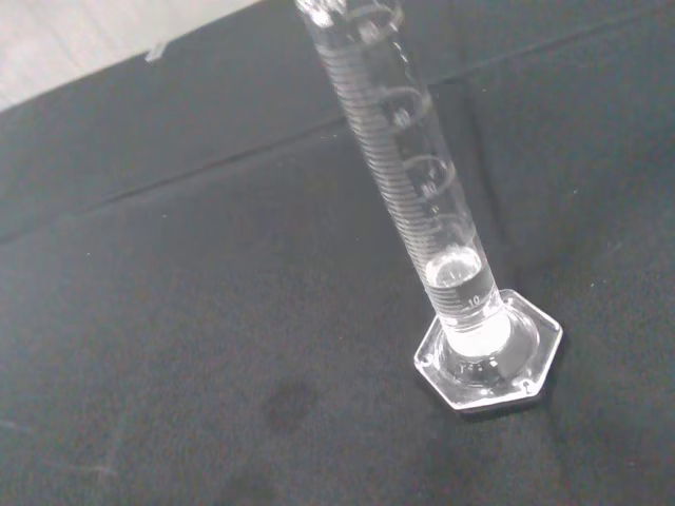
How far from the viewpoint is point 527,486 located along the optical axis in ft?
0.758

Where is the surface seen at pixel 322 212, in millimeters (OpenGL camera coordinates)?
(-11, 26, -402)

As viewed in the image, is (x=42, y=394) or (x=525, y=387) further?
(x=42, y=394)

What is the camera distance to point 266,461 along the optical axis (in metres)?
0.283

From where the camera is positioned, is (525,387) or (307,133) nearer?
(525,387)

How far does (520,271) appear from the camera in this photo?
30.5 centimetres

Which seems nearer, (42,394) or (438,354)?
(438,354)

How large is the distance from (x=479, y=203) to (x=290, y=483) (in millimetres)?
176

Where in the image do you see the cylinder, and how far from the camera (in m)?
[422, 201], 0.216 m

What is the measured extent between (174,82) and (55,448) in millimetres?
429

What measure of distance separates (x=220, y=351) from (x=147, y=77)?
1.521 feet

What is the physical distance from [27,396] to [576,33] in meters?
0.418

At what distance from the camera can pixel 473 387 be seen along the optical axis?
0.264 metres

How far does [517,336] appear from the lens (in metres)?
0.268

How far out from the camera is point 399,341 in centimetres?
30.3

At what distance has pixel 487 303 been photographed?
9.96 inches

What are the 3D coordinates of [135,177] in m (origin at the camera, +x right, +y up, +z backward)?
(-0.171, 0.064, -0.542)

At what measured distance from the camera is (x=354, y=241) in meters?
0.369
